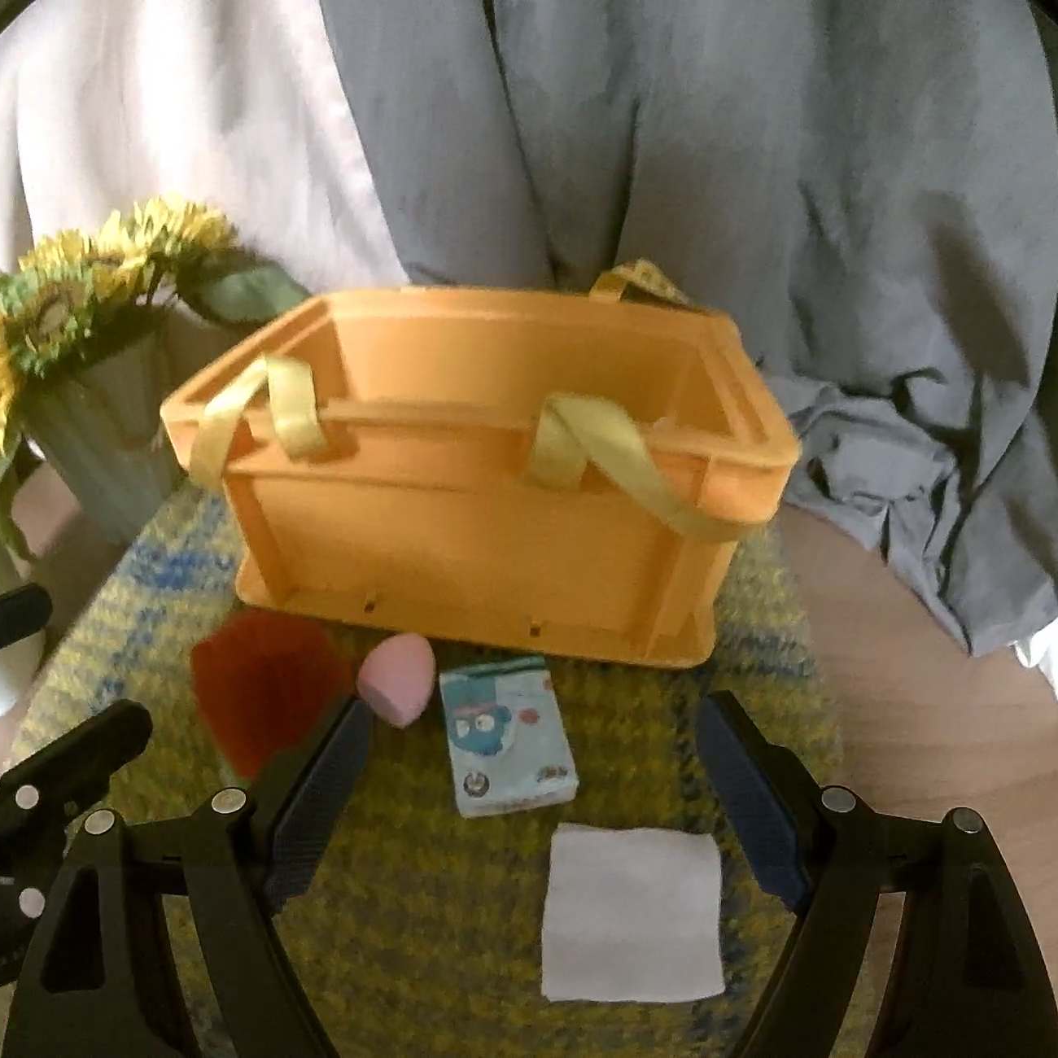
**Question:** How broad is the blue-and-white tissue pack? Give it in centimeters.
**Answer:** ~4.9 centimeters

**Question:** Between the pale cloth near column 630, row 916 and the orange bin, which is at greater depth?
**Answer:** the orange bin

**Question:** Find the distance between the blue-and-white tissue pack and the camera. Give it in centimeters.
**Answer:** ~19.4 centimeters

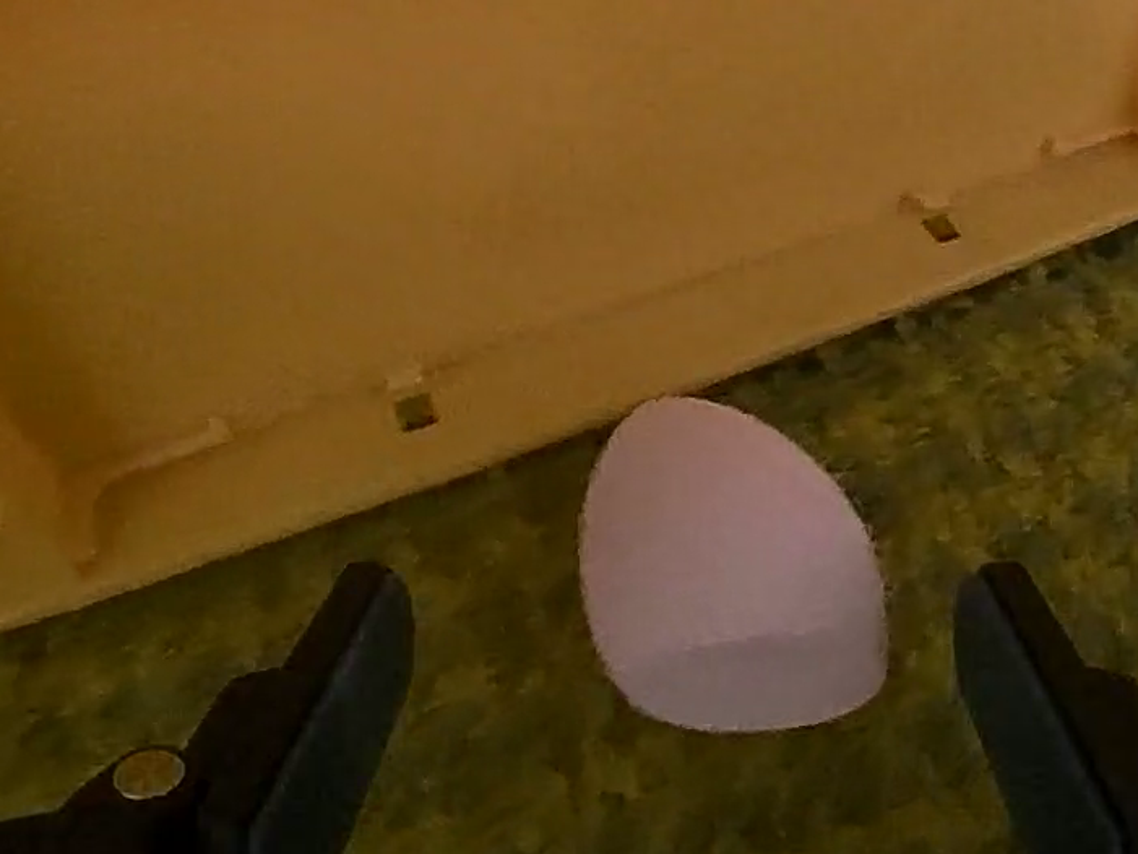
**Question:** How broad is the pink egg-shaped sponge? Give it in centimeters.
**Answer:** ~3.6 centimeters

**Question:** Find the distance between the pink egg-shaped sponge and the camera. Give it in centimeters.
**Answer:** ~11.5 centimeters

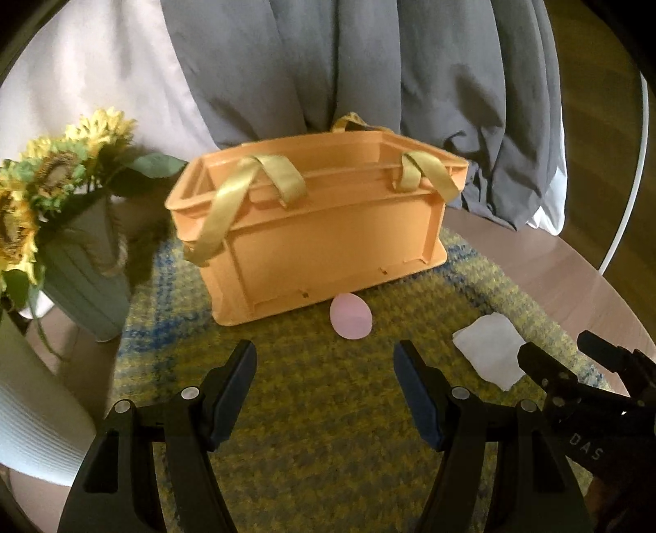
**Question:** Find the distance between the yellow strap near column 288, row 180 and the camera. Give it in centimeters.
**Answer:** ~16.3 centimeters

